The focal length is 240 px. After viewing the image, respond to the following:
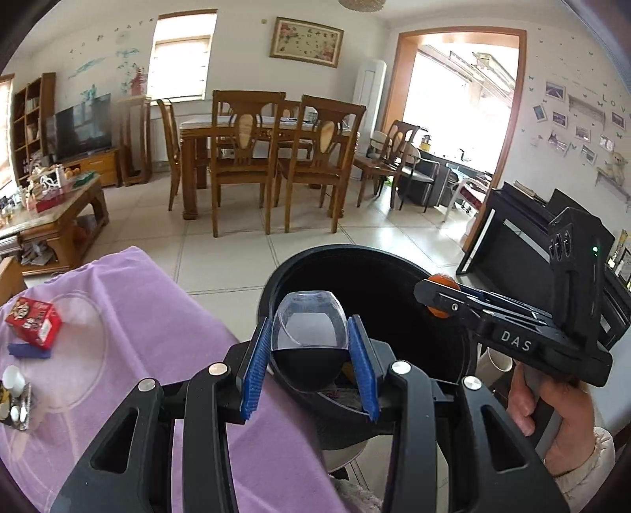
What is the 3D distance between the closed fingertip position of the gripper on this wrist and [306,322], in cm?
1.5

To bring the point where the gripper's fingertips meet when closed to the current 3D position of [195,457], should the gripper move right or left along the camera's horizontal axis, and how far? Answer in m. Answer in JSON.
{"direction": "left", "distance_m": 0.027}

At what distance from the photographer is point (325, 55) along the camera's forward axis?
2486 millimetres

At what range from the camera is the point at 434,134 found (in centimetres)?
338.0

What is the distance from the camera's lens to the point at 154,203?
1.955m

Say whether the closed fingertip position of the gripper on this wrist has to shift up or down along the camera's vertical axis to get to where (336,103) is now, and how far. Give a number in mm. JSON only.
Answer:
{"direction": "up", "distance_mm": 1023}

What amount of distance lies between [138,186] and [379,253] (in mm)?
2987

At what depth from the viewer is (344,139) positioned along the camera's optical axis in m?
1.551

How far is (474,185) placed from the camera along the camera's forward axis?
2602mm

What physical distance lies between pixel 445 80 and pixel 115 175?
5261 mm

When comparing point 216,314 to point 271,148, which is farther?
point 271,148

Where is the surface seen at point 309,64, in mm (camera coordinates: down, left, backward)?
(-2765, 10, -2542)

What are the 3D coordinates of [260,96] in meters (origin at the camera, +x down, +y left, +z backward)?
(-0.941, 0.282, -1.118)

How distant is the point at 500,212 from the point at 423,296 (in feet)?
5.433

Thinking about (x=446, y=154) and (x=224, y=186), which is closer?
(x=224, y=186)

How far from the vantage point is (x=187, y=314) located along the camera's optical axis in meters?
0.227

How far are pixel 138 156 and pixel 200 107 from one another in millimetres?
1021

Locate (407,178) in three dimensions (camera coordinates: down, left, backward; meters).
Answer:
(-0.990, -1.133, -2.557)

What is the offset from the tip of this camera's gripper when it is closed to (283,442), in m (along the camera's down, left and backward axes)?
(0.098, 0.020, -0.015)

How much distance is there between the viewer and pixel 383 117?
3058mm

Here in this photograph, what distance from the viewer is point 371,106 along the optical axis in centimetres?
279.9

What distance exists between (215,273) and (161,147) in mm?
2418

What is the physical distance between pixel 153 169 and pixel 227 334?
3.414m

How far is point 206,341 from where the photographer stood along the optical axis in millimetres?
207

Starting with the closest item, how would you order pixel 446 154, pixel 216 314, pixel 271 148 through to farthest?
pixel 216 314
pixel 271 148
pixel 446 154

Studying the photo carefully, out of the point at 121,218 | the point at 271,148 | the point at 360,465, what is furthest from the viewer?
the point at 121,218

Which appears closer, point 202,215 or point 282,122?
point 282,122
